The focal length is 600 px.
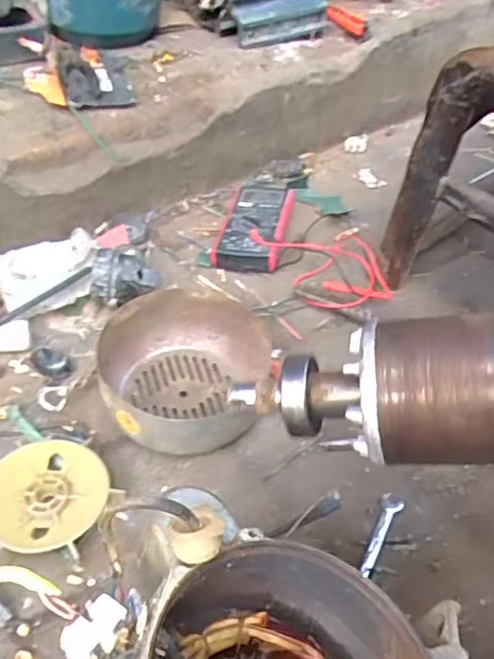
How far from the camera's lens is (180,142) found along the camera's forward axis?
0.903m

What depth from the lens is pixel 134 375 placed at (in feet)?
2.191

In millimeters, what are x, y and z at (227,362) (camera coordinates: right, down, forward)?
(-23, 38, 685)

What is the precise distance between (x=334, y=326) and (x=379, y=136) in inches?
22.46

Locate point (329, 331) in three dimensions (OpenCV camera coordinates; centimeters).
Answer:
(10.2, 0.3, 75.1)

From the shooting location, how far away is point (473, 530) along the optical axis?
0.557 metres

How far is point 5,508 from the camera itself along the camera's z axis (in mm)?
518

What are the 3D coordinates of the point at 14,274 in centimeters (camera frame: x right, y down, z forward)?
(-29.1, -6.8, 74.1)

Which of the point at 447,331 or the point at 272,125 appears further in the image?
the point at 272,125

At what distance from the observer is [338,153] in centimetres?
113.3

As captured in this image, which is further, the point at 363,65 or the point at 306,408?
the point at 363,65

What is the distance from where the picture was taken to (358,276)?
0.835 m

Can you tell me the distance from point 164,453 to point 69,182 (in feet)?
1.393

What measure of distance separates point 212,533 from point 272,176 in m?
0.816

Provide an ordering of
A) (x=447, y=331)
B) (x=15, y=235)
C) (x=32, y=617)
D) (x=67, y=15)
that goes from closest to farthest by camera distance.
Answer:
(x=447, y=331) < (x=32, y=617) < (x=15, y=235) < (x=67, y=15)

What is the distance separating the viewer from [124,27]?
3.185ft

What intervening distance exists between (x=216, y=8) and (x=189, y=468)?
80.4cm

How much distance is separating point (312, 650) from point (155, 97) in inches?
31.09

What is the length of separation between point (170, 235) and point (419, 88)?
0.621 m

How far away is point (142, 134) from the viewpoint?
2.837 ft

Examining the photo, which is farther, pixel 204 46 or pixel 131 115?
pixel 204 46

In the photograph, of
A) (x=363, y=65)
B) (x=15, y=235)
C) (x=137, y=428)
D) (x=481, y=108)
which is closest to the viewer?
(x=137, y=428)

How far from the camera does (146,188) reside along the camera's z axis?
90.1 cm
